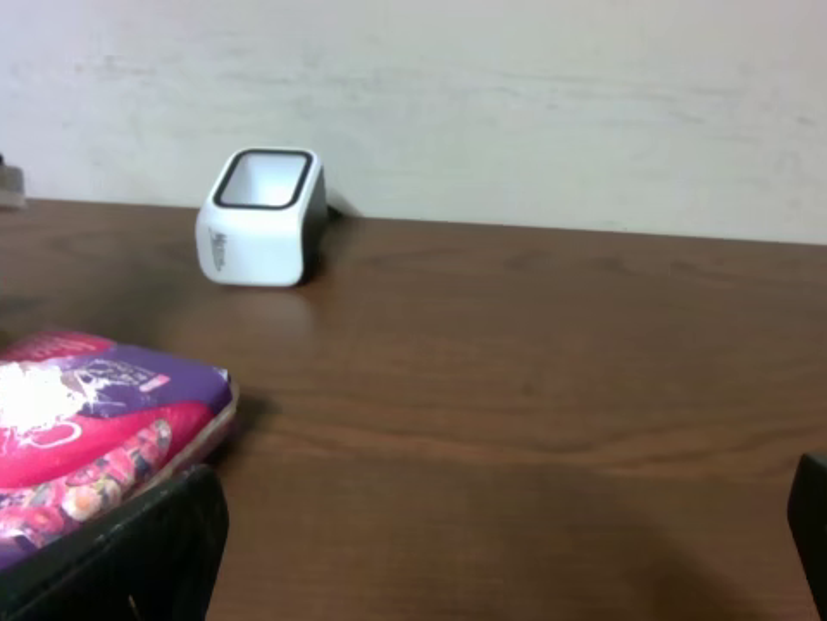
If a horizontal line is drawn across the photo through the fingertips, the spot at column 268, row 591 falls below it.
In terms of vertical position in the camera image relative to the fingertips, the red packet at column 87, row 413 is further up.
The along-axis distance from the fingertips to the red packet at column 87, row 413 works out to 0.144 meters.
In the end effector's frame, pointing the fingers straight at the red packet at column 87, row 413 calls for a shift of 0.195 meters left and 0.082 meters down.
